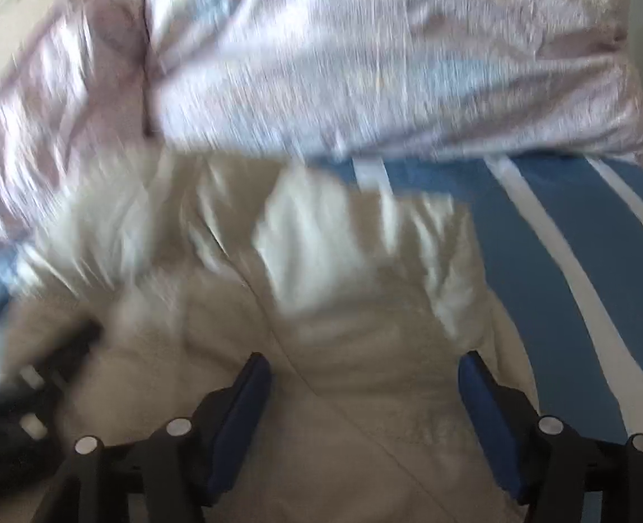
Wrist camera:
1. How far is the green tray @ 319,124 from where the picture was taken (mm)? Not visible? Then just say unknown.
unknown
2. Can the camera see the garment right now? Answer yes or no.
yes
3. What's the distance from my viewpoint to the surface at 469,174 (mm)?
290 millimeters
